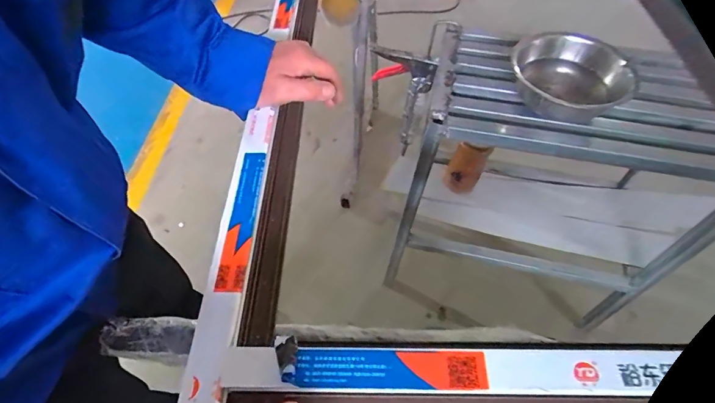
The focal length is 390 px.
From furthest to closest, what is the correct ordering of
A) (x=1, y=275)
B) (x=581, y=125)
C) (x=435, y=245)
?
(x=435, y=245), (x=581, y=125), (x=1, y=275)

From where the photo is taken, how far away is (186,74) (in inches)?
16.24

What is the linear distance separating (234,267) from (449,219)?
32.65 inches

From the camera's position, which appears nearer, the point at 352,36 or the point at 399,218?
the point at 352,36

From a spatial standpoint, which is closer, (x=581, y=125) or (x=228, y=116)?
(x=581, y=125)

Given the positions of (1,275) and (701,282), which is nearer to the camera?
(1,275)

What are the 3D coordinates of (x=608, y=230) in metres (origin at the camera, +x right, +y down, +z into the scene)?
(0.678, 0.078, 1.048)

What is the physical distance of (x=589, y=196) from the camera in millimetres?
1105

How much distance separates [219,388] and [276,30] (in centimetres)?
45.9

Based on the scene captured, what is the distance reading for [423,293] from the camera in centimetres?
122.8

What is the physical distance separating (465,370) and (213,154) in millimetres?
1501

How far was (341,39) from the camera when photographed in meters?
1.115

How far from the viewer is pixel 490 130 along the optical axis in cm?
67.1

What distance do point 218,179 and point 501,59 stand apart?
1200 mm

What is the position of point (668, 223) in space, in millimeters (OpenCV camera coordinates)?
(799, 57, 997)

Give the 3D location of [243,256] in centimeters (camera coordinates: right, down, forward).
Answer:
(-10.1, 4.9, 34.5)

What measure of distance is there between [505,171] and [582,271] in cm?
34.7

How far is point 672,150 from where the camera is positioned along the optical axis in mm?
649

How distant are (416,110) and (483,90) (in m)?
0.303

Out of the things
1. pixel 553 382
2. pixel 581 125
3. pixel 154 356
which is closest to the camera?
pixel 553 382

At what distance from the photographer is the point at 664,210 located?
1019 millimetres

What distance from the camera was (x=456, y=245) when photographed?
1.002 metres

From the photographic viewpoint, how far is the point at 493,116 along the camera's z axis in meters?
0.704
